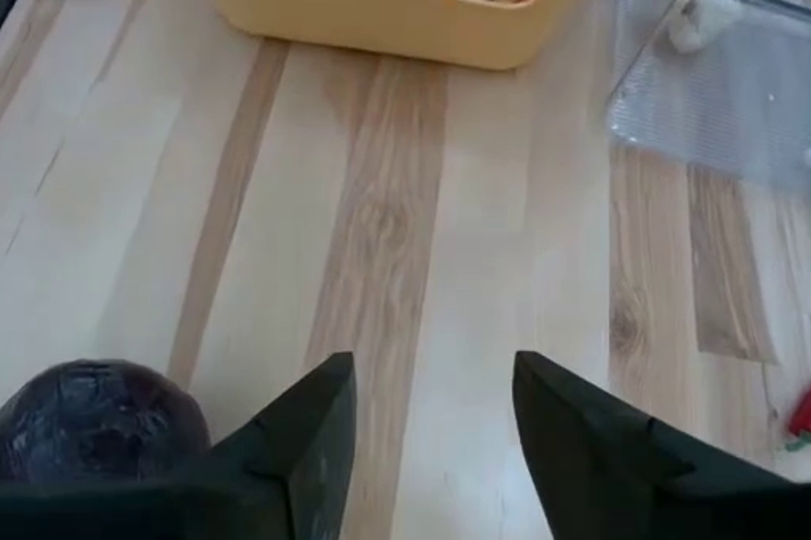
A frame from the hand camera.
> Need to align with the dark purple round located at [93, 421]: what's my horizontal and vertical correction? Roughly is fine.
left by 4 inches / down by 1 inch
